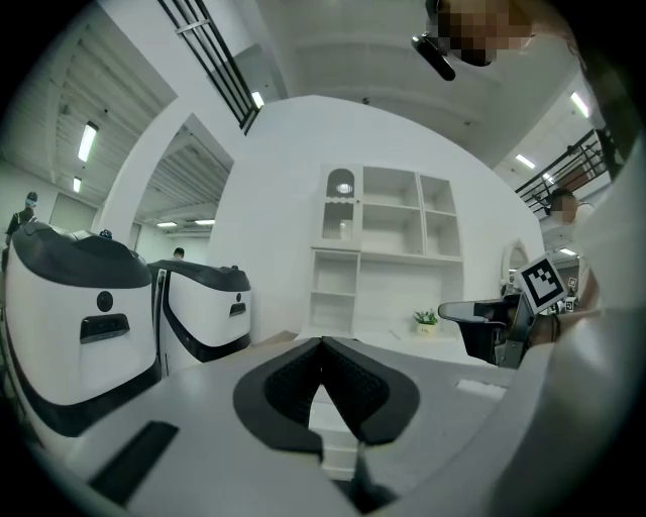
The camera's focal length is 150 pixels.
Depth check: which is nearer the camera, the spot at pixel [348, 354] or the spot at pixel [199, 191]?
the spot at pixel [348, 354]
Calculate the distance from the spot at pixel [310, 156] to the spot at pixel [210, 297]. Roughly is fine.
59 in
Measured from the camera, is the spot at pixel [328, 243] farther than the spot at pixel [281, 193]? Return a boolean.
false
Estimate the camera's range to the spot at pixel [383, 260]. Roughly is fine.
40 in
